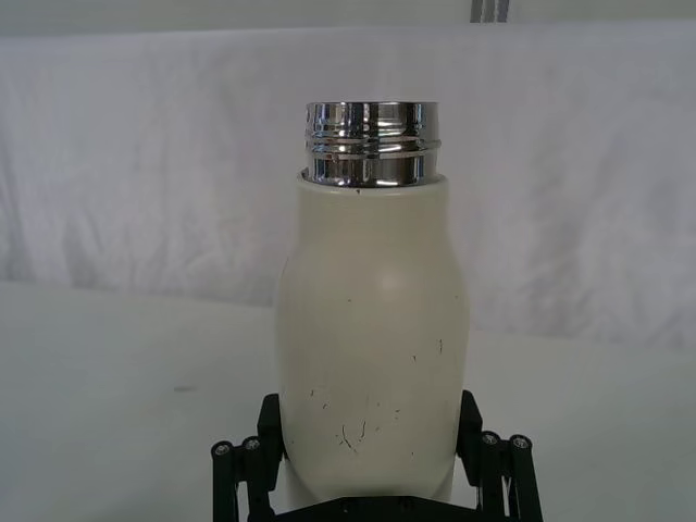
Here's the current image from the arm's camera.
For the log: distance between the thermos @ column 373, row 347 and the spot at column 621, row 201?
447 millimetres

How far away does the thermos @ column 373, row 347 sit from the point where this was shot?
109 millimetres

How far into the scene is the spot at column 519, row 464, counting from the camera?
126 millimetres

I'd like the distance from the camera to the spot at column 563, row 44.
410 millimetres

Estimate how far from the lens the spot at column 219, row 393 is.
362 millimetres

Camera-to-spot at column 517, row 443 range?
132 millimetres

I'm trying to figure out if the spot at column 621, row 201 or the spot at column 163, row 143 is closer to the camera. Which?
the spot at column 621, row 201

